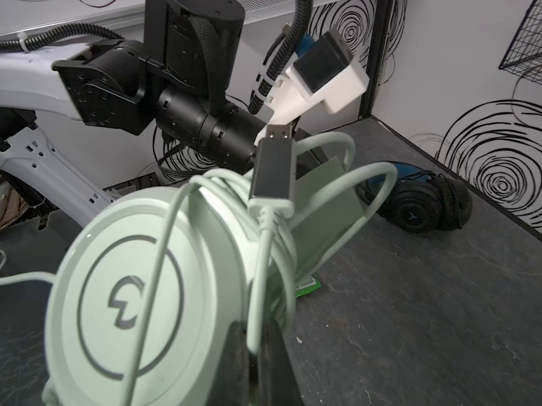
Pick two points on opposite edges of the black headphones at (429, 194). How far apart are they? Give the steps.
Real size ~ 13.4 cm
Opposite edges: (417, 233), (437, 174)
Apparent size = sqrt((437 - 417)**2 + (233 - 174)**2) = 62 px
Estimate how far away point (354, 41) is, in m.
0.784
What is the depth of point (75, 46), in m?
0.272
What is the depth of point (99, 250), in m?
0.131
